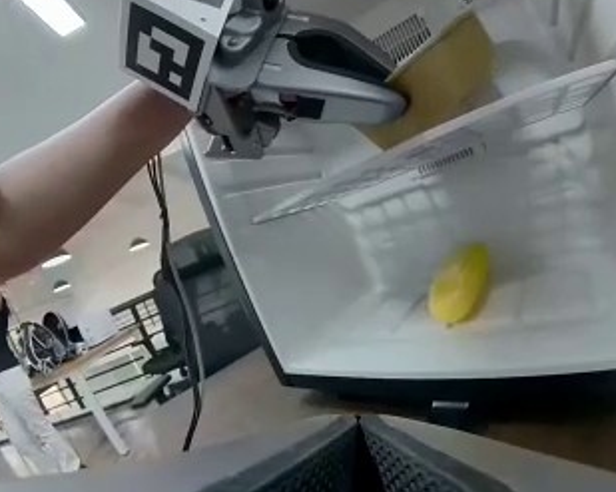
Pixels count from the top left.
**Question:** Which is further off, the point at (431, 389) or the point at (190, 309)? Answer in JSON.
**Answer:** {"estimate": "point at (190, 309)"}

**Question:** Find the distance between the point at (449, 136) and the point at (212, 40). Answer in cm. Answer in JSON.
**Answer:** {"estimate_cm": 17.2}

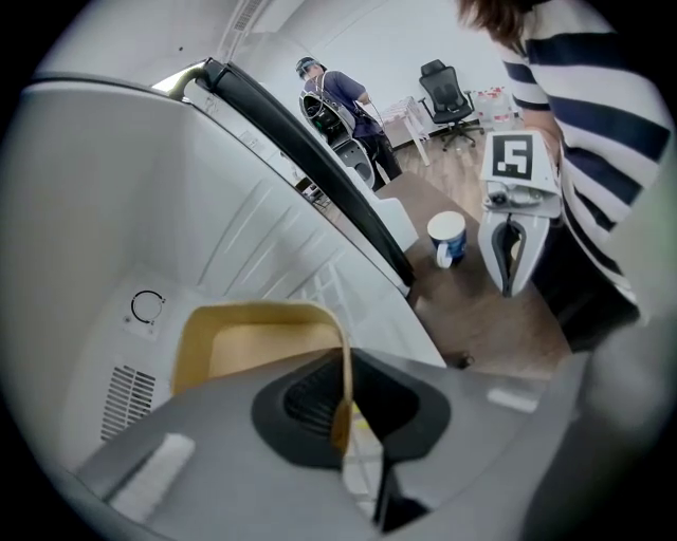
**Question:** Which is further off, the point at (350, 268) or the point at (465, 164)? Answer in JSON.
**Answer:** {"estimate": "point at (465, 164)"}

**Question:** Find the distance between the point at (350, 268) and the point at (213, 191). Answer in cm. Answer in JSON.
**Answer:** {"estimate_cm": 20.0}

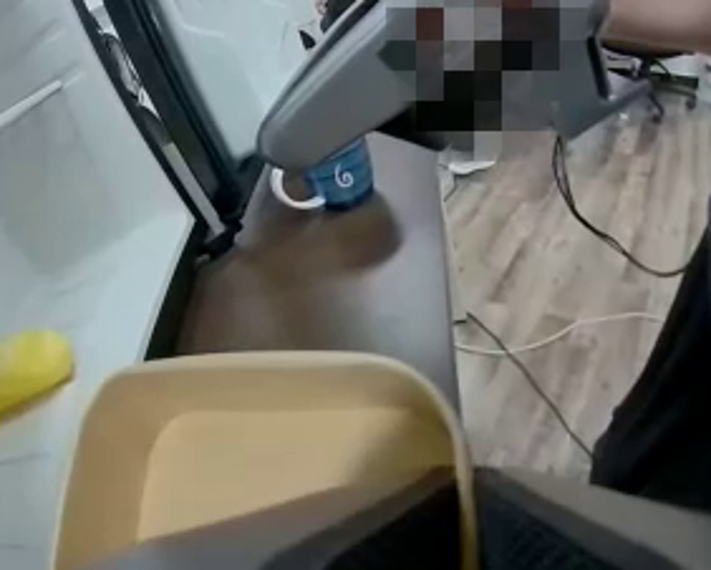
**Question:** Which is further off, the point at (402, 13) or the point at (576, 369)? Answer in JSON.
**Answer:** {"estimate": "point at (576, 369)"}

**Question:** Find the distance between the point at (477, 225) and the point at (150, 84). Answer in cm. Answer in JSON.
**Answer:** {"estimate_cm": 143.3}

